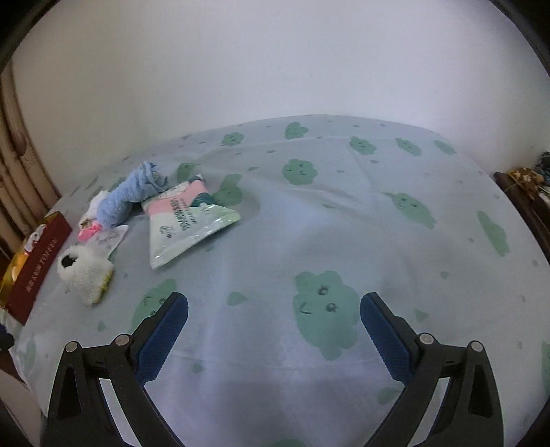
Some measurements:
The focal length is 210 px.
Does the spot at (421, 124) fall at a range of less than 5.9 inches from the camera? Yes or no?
No.

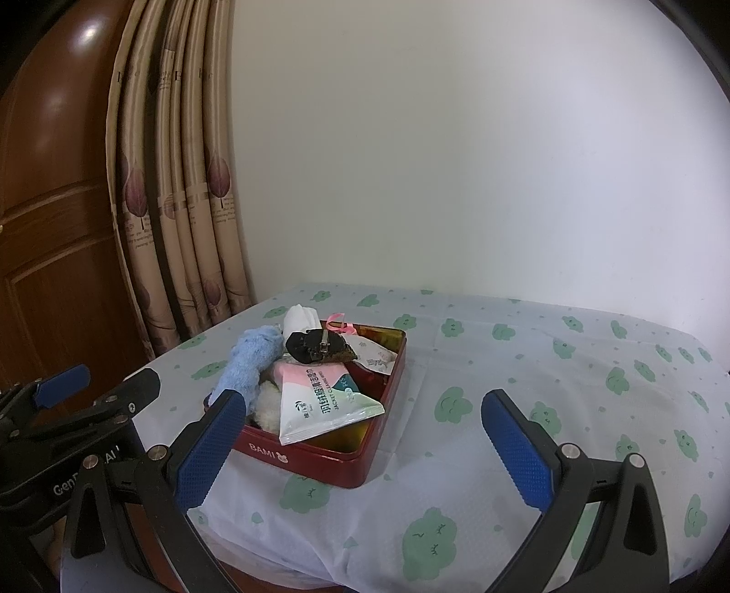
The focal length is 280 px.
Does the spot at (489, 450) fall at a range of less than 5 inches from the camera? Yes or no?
No.

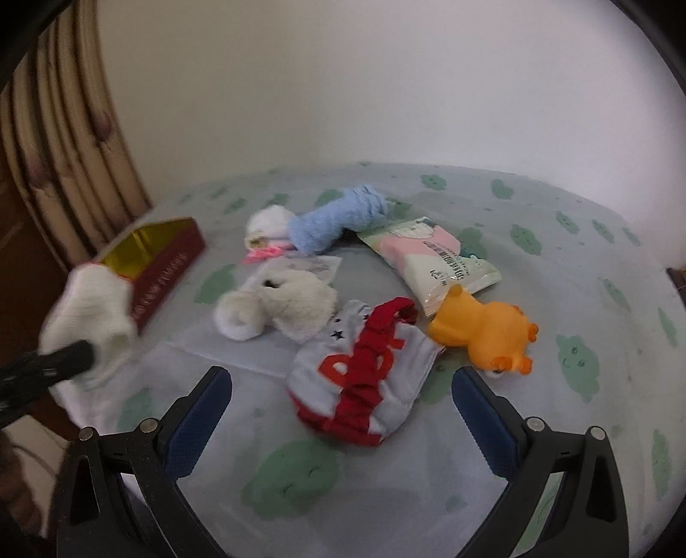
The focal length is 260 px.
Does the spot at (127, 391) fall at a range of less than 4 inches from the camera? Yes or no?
No.

